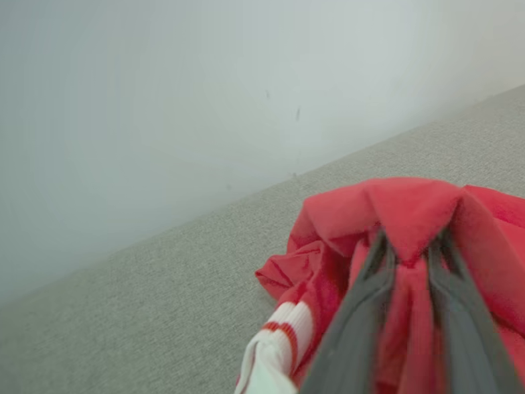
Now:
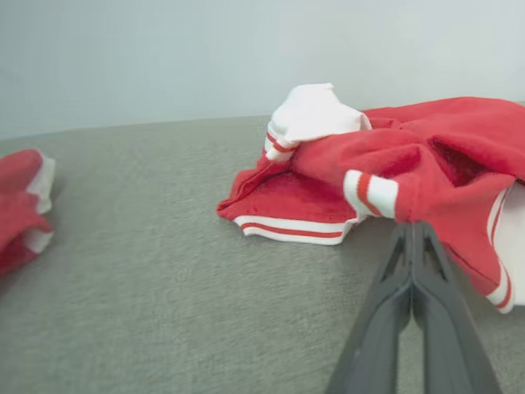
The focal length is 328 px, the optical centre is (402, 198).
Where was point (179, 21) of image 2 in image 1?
out of view
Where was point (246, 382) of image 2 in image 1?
out of view
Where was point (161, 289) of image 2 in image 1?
out of view
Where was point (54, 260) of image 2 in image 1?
out of view
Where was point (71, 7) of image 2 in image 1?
out of view
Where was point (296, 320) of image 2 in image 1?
out of view
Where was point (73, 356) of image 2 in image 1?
out of view
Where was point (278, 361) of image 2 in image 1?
out of view
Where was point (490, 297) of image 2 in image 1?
out of view
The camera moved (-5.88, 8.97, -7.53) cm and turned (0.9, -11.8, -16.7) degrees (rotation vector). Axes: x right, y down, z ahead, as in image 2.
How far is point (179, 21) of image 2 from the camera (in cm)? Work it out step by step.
In image 1: out of view, so can't triangulate
Estimated depth ~ 38.6 cm
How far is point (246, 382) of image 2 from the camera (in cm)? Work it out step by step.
In image 1: out of view, so can't triangulate
Estimated depth ~ 12.9 cm
